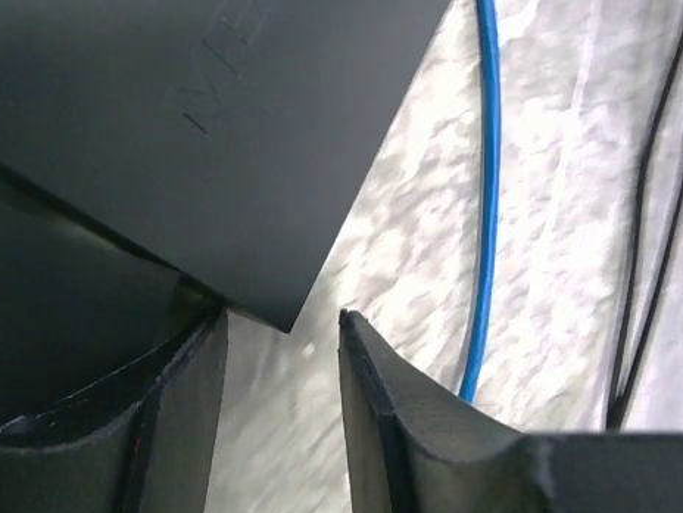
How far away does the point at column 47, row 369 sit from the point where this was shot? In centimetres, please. 11 centimetres.
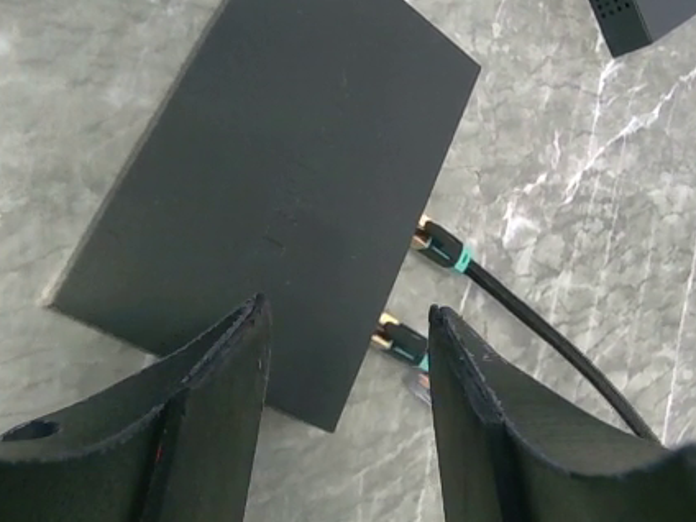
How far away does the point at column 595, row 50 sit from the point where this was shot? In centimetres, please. 34 centimetres.
